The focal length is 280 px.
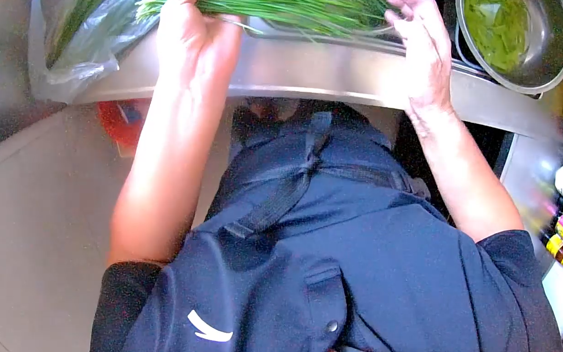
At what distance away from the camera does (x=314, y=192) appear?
265 millimetres

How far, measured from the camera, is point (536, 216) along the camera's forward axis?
2.392 ft

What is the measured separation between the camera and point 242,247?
22.0 cm

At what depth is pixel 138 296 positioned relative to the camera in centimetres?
19.9

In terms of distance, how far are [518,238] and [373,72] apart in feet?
1.533

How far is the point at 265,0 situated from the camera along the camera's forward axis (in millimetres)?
248

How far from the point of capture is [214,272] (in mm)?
203

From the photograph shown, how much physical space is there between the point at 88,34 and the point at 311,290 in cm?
45.3

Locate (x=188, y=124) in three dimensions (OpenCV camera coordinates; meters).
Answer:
(-0.084, -0.047, 0.243)

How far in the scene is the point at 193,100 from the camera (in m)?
0.235

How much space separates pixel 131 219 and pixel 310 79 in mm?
553

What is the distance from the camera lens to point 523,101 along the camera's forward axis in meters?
0.473

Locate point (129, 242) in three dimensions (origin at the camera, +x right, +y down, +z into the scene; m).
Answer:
(-0.170, 0.072, 0.275)

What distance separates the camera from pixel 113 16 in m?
0.316

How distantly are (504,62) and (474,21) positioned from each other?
0.129 meters

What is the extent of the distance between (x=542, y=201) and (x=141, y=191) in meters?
1.195

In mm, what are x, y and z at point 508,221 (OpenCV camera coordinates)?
(292, 55, 273)
